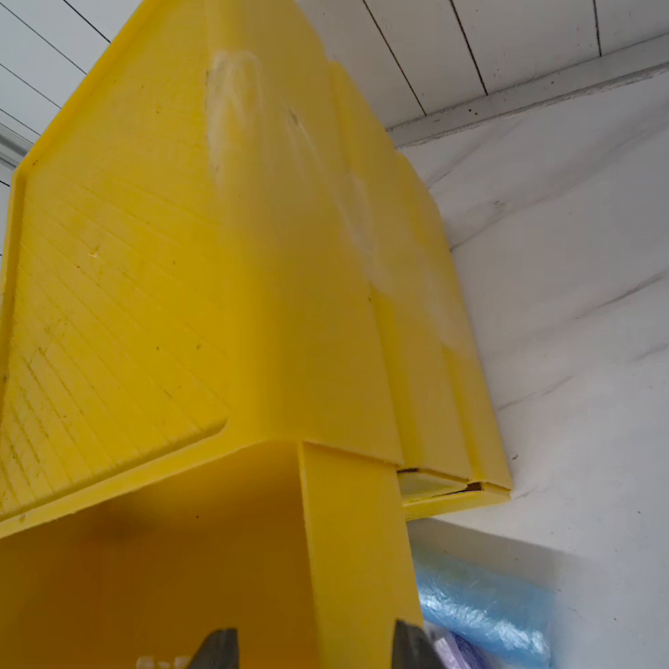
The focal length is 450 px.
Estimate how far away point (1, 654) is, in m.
0.21
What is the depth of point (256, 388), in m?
0.12
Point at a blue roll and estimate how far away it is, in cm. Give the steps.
Position in the image: (497, 609)
Endpoints: (472, 642), (510, 576)
Size in pixels = √((510 − 472)² + (642 − 576)²) = 76 px
True size ≈ 3.9 cm
Depth = focal length × true size ÷ size in pixels = 450 × 3.9 ÷ 76 = 23.1 cm
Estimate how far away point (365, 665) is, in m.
0.11
